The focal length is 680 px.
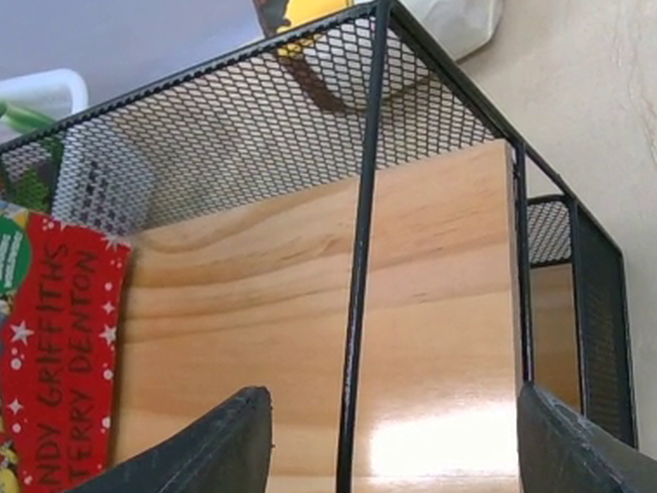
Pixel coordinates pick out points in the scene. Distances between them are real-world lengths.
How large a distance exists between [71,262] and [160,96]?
96 mm

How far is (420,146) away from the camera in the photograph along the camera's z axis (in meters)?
0.25

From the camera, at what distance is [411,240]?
0.809 feet

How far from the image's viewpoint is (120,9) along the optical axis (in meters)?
0.57

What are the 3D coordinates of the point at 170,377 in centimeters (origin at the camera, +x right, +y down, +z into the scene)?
(-6.9, 5.8, 30.4)

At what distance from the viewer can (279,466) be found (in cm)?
25.5

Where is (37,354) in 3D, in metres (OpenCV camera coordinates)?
(-0.114, 0.043, 0.277)

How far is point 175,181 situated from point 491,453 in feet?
0.56

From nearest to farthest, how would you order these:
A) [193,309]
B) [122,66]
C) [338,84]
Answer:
[338,84]
[193,309]
[122,66]

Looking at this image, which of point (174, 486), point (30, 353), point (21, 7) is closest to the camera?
point (174, 486)

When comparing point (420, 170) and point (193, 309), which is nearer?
point (420, 170)

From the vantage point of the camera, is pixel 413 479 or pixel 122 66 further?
pixel 122 66

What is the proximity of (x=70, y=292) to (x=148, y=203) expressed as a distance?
5.3 cm

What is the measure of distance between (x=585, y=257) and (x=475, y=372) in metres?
0.10

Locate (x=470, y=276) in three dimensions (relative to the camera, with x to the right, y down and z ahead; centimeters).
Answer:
(4.8, 1.0, 22.9)

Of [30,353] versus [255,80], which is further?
[30,353]

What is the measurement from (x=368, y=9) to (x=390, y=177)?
3.48 inches

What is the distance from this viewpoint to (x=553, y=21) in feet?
1.41

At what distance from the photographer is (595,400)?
274 mm

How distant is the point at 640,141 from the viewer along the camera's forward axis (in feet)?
1.23

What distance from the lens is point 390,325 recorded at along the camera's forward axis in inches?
9.56

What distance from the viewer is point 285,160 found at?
0.27 meters

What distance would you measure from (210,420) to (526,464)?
63mm
